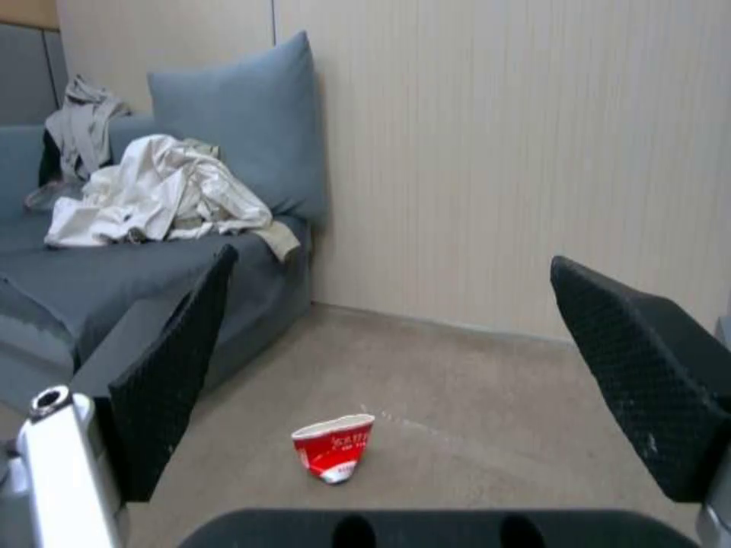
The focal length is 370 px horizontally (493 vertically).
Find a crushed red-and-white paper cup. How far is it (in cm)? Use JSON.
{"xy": [333, 450], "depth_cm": 70.2}
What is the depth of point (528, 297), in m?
1.067
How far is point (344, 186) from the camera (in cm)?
123.5
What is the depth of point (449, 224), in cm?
111.7
